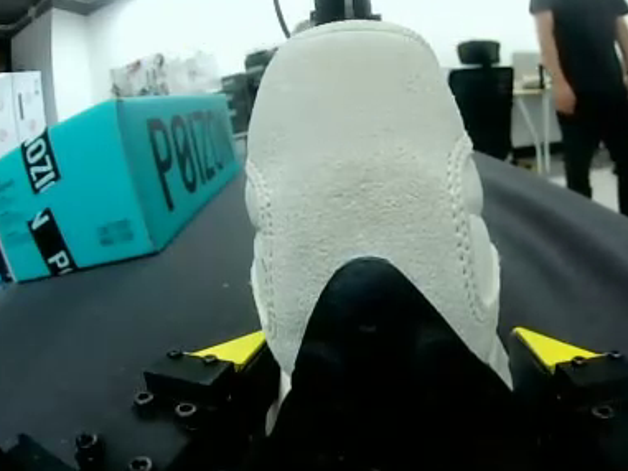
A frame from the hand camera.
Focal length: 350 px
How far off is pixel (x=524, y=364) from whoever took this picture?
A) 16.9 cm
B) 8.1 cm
B) 8.1 cm
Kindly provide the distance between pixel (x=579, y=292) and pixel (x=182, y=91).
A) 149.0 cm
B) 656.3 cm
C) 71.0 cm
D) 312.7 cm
D) 312.7 cm
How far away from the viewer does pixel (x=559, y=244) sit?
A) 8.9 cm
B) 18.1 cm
B) 18.1 cm
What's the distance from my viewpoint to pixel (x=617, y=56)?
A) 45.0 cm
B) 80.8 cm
B) 80.8 cm
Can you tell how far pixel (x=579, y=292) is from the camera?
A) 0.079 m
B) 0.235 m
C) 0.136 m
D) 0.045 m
C) 0.136 m
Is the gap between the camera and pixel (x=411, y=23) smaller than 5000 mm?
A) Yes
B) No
A) Yes
